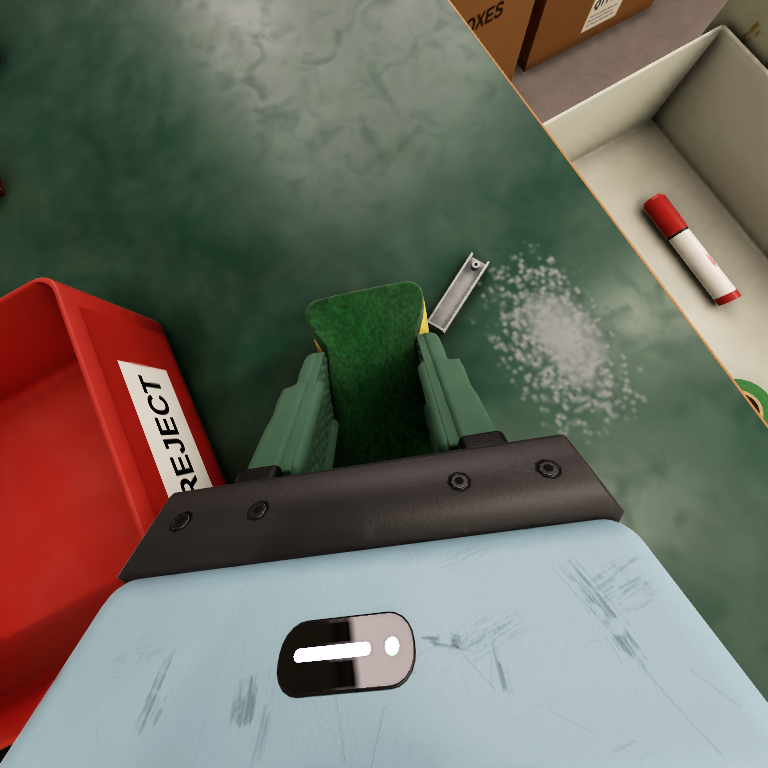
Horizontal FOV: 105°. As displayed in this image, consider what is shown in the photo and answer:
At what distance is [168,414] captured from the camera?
0.588 feet

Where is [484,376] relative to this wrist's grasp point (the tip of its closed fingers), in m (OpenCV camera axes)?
(0.072, 0.004, 0.042)

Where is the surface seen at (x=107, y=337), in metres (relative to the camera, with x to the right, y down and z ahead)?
(-0.157, -0.026, 0.166)

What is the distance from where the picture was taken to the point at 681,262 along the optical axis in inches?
12.58

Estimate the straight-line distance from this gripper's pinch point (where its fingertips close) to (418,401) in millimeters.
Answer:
31

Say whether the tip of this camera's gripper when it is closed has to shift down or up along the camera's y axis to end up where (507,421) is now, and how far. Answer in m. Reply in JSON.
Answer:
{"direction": "down", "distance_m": 0.033}

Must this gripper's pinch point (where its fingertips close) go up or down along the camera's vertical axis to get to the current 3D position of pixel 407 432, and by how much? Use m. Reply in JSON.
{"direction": "down", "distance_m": 0.032}

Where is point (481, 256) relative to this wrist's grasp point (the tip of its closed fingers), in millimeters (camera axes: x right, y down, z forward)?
(73, -81, 52)

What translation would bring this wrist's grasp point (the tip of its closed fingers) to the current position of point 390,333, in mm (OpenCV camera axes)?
(8, -16, -7)

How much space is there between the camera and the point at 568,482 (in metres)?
0.055

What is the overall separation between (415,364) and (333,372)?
0.132ft

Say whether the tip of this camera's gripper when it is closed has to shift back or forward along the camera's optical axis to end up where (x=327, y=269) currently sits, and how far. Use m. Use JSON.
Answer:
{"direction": "forward", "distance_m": 0.062}

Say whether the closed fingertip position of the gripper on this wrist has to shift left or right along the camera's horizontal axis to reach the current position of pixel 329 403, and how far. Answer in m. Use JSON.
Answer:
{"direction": "left", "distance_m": 0.021}

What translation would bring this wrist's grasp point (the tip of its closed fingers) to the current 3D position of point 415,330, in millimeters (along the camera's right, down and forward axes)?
(20, -17, -10)

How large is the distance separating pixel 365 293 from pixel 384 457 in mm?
83

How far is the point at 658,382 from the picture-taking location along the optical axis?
0.604ft

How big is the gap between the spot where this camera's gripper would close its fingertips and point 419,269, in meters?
0.096

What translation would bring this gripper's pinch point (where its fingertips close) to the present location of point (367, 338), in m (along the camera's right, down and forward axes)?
(-0.004, -0.014, -0.006)

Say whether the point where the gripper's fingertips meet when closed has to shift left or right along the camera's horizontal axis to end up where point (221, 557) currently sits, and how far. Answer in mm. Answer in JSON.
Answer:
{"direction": "left", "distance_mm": 26}

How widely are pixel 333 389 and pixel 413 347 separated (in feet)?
0.143
